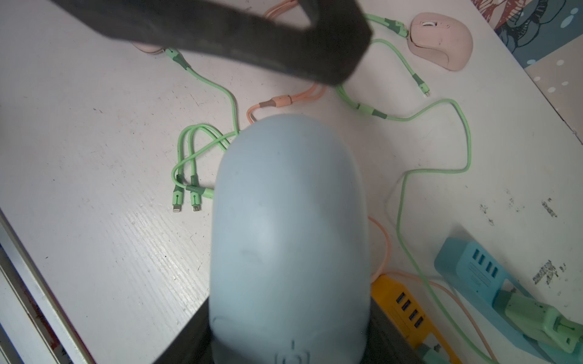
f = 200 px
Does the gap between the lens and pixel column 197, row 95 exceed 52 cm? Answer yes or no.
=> No.
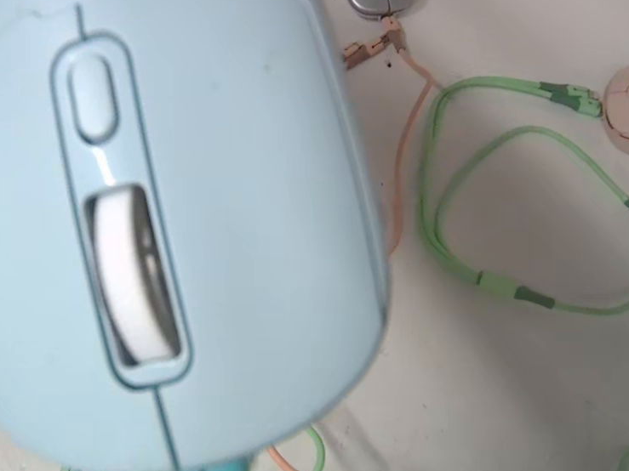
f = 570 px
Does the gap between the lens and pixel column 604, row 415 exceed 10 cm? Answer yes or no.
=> Yes.
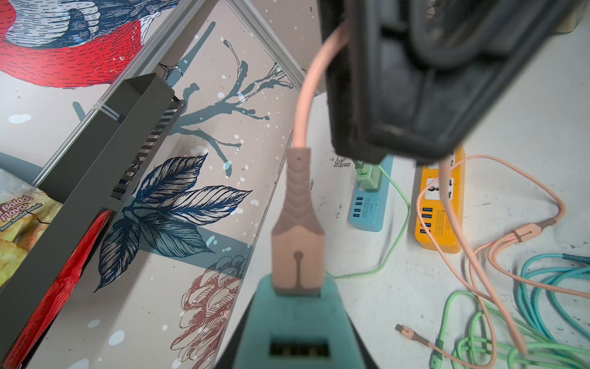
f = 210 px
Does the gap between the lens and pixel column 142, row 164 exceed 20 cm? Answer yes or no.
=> Yes.
